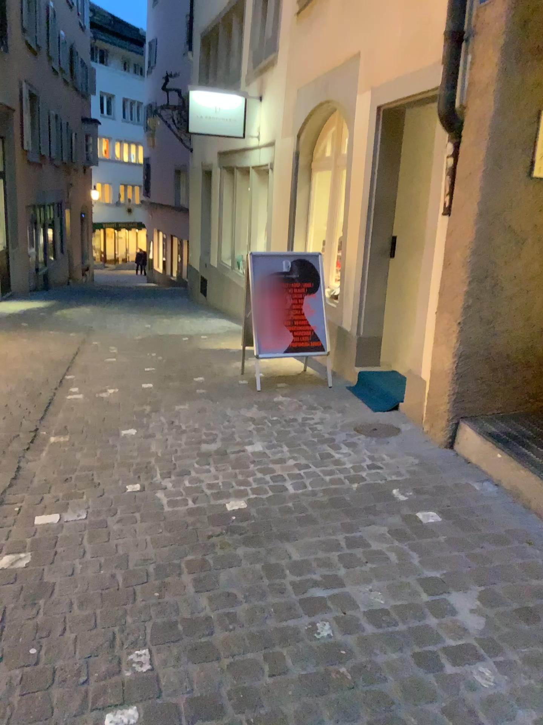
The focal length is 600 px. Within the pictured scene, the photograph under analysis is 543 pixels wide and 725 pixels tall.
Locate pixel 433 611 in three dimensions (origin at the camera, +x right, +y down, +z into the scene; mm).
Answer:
(557, 882, 2061)

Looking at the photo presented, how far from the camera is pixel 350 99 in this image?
4.81 meters

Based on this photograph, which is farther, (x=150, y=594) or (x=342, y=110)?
(x=342, y=110)

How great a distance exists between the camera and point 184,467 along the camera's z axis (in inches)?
126

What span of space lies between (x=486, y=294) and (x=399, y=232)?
177 centimetres

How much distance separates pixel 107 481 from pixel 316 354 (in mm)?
2364

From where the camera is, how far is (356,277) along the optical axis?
4793 mm

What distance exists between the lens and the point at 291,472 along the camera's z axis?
315 centimetres

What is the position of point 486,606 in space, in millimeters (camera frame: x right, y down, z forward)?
(754, 876, 2094)

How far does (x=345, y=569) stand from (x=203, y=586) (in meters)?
0.54

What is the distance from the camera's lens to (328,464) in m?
3.27

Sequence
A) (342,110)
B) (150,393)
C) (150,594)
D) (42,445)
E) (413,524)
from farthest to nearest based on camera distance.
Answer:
(342,110), (150,393), (42,445), (413,524), (150,594)

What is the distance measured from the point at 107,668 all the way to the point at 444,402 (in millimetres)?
2303

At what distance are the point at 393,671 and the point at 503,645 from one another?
0.39 m

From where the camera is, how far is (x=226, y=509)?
9.02 feet

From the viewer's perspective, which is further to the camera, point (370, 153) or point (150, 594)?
point (370, 153)

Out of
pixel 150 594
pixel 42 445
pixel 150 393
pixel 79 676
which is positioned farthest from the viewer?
pixel 150 393

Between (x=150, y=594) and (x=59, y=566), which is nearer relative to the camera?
(x=150, y=594)

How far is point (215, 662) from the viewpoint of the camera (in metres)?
1.81

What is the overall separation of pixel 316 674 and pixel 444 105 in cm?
285

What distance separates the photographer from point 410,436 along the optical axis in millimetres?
3691

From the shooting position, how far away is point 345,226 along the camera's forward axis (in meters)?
4.92

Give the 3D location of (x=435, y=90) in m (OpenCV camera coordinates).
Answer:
(0.98, -1.56, 3.56)
